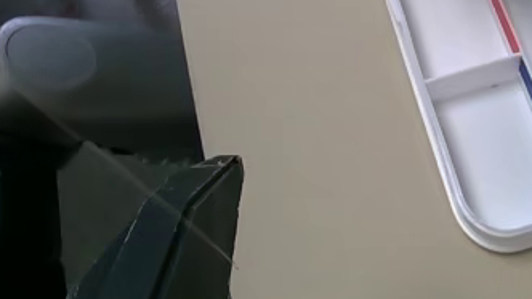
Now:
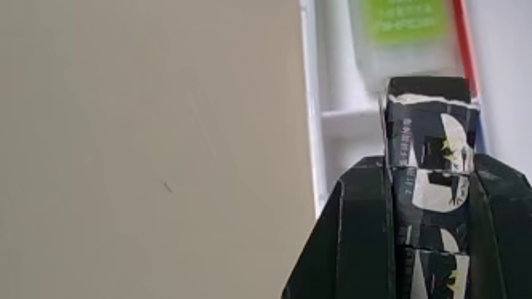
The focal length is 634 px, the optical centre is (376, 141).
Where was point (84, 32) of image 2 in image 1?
[257, 73]
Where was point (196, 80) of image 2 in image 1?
[336, 87]
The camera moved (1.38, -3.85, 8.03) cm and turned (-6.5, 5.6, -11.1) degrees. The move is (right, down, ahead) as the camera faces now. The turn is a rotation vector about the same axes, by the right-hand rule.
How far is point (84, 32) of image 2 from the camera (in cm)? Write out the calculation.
Match in image 1: (257, 73)
Lens distortion: small
Corrected for the turn = (257, 73) rotated by (6.5, -5.6, 11.1) degrees = (212, -32)
Shift in x = 212 - 84 = 128 px
Pixels from centre = 212 - 376 = -164 px
Depth = (focal length * move right - pixels from centre * move ahead) / shift = (634 * 1.38 - (-164) * 8.03) / 128 = (874.92 - (-1316.92)) / 128 = 2191.84 / 128 = 17.1 cm
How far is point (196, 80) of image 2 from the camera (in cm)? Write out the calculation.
Match in image 1: (336, 87)
Lens distortion: small
Corrected for the turn = (336, 87) rotated by (6.5, -5.6, 11.1) degrees = (291, 0)
Shift in x = 291 - 196 = 95 px
Pixels from centre = 291 - 376 = -85 px
Depth = (focal length * move right - pixels from centre * move ahead) / shift = (634 * 1.38 - (-85) * 8.03) / 95 = (874.92 - (-682.55)) / 95 = 1557.47 / 95 = 16.4 cm
